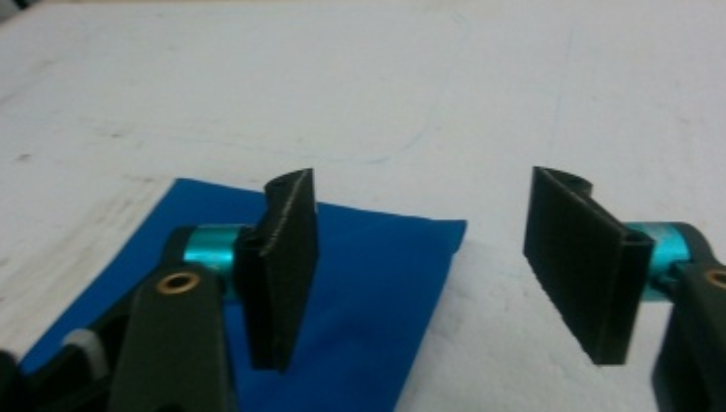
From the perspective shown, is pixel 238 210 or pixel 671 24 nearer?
pixel 238 210

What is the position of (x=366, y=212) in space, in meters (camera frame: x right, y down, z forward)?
(0.002, 0.003, 0.216)

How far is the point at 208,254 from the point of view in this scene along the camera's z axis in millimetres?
82

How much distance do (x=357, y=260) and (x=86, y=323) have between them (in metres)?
0.136

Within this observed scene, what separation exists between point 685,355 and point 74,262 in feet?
0.914

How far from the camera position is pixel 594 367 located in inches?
5.92

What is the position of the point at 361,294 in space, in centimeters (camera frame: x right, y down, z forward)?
(-0.1, 3.7, 18.2)

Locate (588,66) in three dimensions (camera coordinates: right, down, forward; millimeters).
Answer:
(139, -86, 259)

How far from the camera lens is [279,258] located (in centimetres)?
8.4

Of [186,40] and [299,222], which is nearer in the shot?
[299,222]

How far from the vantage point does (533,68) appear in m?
0.269

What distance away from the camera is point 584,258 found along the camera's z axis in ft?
0.273

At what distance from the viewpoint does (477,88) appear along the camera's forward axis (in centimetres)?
26.8

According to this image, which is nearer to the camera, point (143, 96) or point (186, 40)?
point (143, 96)

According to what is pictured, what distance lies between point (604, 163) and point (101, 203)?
0.960 ft

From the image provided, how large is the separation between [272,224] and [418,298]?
4.18 inches

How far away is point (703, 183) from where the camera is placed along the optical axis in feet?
0.616

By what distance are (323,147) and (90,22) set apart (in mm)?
421

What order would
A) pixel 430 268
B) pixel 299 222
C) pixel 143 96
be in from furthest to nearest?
pixel 143 96 > pixel 430 268 > pixel 299 222

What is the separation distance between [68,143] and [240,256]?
0.333 m

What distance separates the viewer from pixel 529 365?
0.156m

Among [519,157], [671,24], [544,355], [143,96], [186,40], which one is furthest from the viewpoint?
[186,40]

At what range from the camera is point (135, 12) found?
499mm
